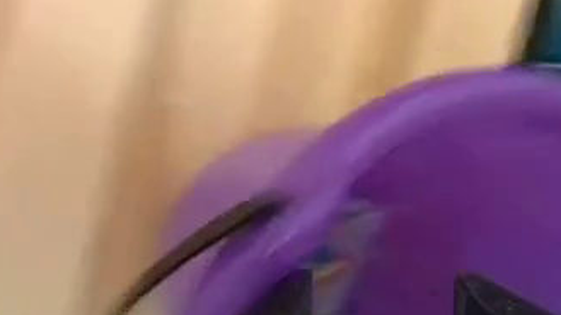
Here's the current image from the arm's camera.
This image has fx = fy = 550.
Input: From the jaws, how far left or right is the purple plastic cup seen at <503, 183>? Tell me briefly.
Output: I'd say 4.3 centimeters right.
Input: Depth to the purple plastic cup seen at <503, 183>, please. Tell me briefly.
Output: 17.5 centimeters, roughly.
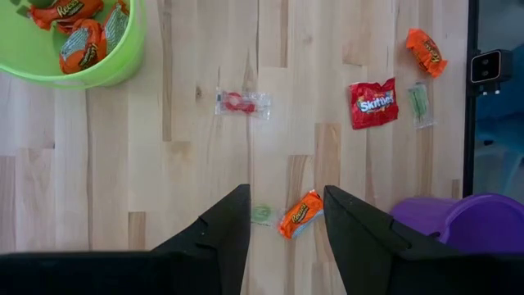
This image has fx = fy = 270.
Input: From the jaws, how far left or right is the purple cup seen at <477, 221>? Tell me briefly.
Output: I'd say 28.5 centimeters right.
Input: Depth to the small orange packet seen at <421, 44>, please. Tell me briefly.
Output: 40.9 centimeters, roughly.
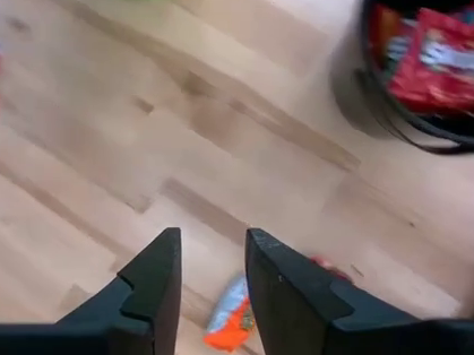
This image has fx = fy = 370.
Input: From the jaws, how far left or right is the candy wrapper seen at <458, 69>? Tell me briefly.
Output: I'd say 17.8 centimeters right.
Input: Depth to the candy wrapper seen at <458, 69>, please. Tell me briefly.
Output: 25.4 centimeters, roughly.
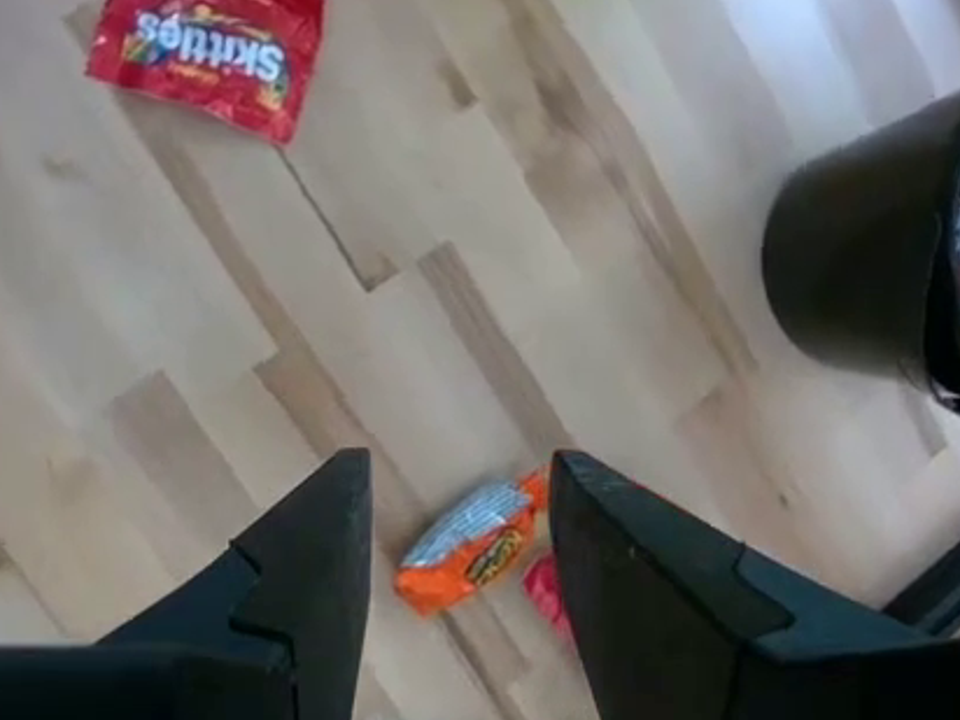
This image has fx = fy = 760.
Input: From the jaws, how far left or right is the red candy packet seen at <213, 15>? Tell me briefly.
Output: I'd say 8.9 centimeters left.
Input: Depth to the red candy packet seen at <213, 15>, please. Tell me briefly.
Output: 29.8 centimeters, roughly.
